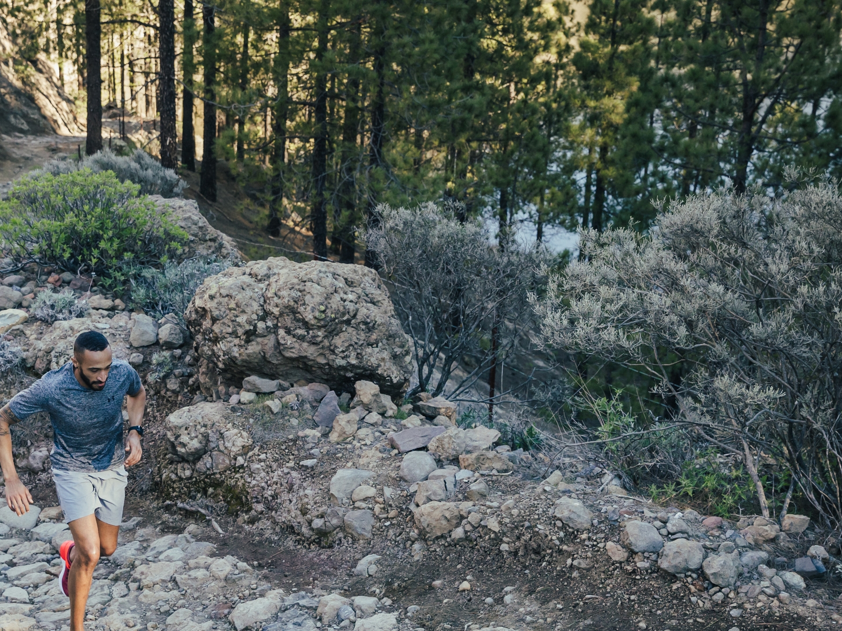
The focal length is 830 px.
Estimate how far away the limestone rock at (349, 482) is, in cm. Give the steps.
Edges: (332, 500), (364, 469)
Real size across the line of sight ≈ 29.9 cm
Size in the image = √((364 − 332)² + (500 − 469)²) = 45 px
Distance = focal length × real size ÷ size in the image = 830 × 29.9 ÷ 45 = 551.5 cm
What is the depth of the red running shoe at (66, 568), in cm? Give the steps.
Edges: (68, 540), (63, 593)
Real size across the line of sight ≈ 28.1 cm
Size in the image = √((68 − 63)² + (593 − 540)²) = 53 px
Distance = focal length × real size ÷ size in the image = 830 × 28.1 ÷ 53 = 440.1 cm
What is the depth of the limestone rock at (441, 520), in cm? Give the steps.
Edges: (414, 516), (463, 516)
Real size across the line of sight ≈ 30.4 cm
Size in the image = 463 − 414 = 49 px
Distance = focal length × real size ÷ size in the image = 830 × 30.4 ÷ 49 = 514.9 cm
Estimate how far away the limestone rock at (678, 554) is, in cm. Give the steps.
Edges: (659, 556), (704, 556)
Real size across the line of sight ≈ 23.7 cm
Size in the image = 704 − 659 = 45 px
Distance = focal length × real size ÷ size in the image = 830 × 23.7 ÷ 45 = 437.1 cm
